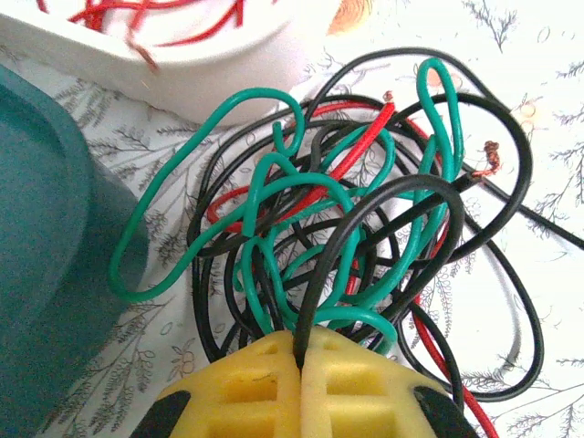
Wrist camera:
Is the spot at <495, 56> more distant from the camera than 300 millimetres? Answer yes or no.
No
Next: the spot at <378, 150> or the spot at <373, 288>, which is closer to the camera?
The spot at <373, 288>
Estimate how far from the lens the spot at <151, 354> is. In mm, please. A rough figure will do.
Roughly 150 millimetres
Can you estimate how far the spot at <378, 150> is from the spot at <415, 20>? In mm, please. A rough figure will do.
Roughly 77 millimetres
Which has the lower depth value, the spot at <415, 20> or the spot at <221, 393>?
The spot at <221, 393>
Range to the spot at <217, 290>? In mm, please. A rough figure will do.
Roughly 155 millimetres
